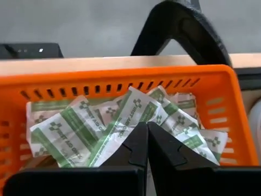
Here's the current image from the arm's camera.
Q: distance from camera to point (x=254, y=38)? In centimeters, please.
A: The depth is 124 cm.
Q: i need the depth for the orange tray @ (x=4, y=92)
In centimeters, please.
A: The orange tray @ (x=4, y=92) sits about 9 cm away.
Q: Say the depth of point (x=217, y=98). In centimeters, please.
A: About 12 cm from the camera.
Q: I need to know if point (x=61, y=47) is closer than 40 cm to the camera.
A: No
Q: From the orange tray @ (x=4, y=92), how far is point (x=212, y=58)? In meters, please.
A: My estimate is 0.14 m.
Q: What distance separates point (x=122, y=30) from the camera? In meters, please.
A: 1.11 m from the camera.
